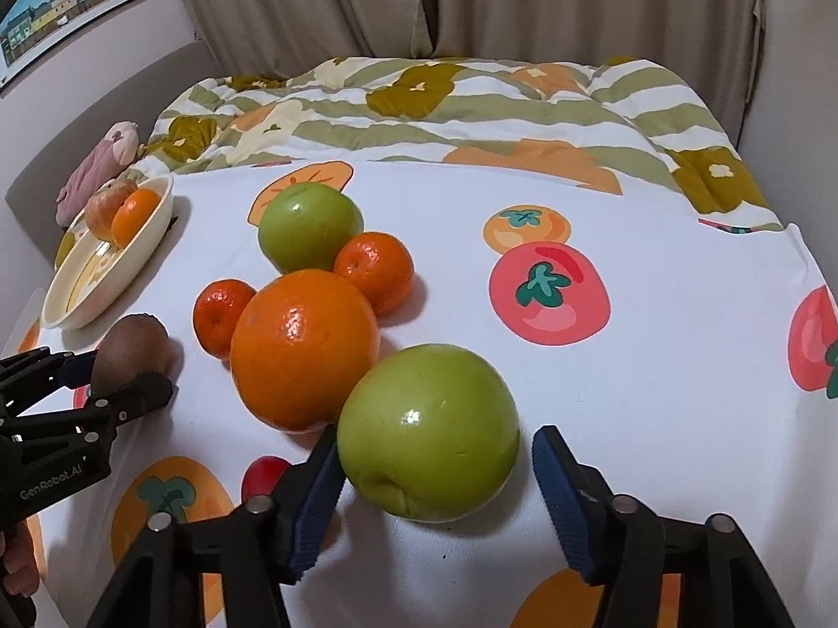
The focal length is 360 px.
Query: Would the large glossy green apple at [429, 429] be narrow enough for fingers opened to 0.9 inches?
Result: no
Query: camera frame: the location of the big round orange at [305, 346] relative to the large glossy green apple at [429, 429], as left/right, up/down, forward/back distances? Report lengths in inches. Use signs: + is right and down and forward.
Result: [-1.6, -0.8, 0.9]
